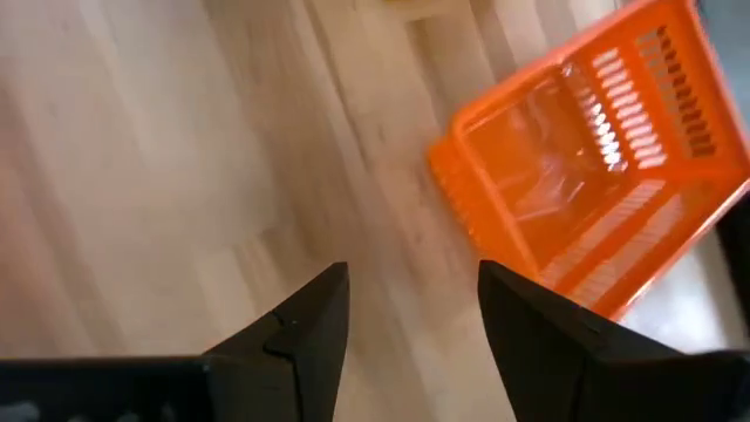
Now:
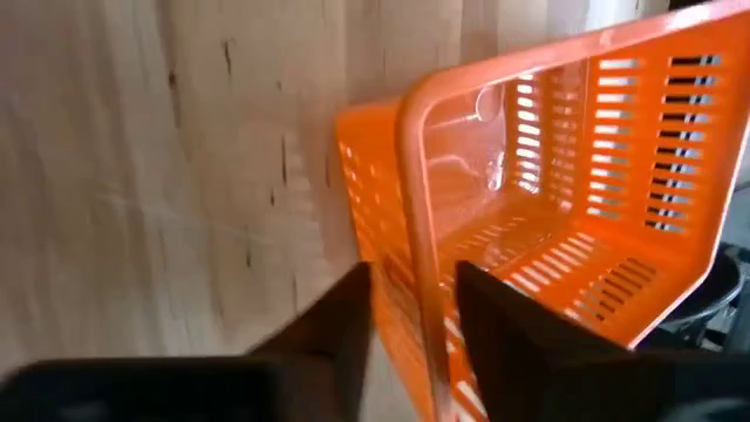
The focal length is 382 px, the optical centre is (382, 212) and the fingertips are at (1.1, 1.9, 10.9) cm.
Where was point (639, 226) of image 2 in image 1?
[683, 160]
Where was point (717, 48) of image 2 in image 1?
[662, 19]
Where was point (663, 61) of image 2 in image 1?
[632, 42]
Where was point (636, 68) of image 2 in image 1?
[617, 54]
